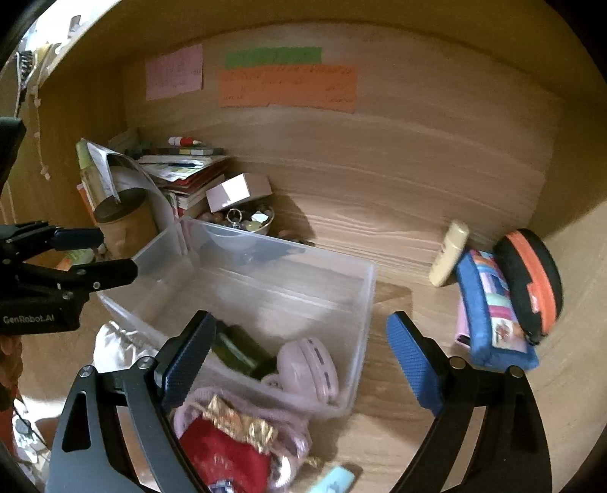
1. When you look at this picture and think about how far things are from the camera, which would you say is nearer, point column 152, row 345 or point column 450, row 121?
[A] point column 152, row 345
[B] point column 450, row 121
A
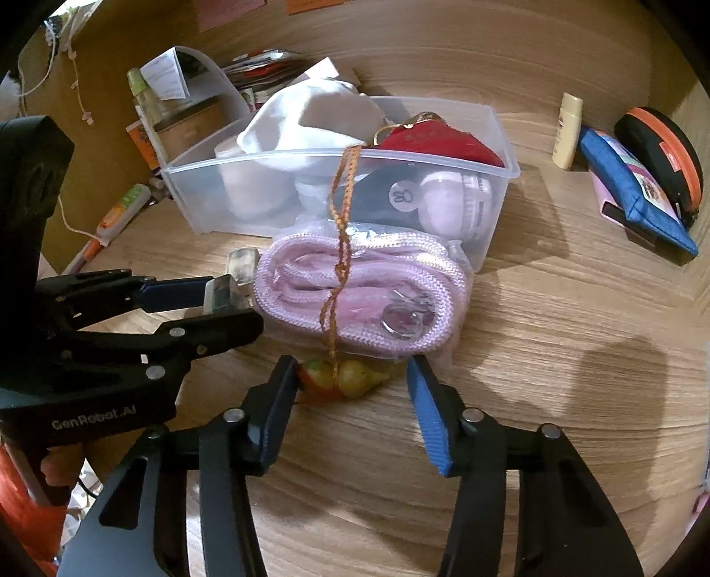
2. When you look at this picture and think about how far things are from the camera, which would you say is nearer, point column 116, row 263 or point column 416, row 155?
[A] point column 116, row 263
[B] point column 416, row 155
B
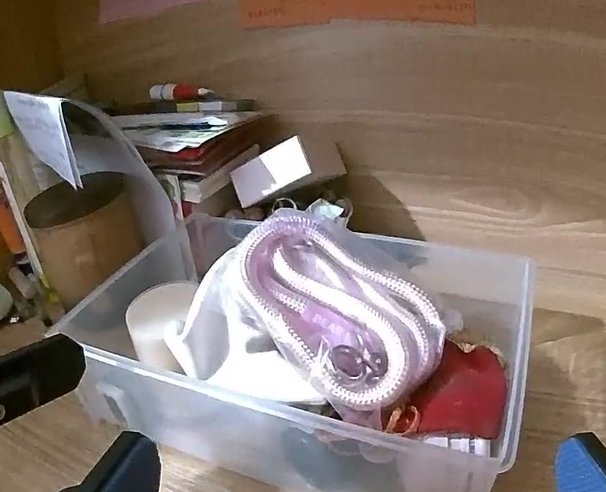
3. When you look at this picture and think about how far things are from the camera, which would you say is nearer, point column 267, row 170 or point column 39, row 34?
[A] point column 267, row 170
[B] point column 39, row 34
A
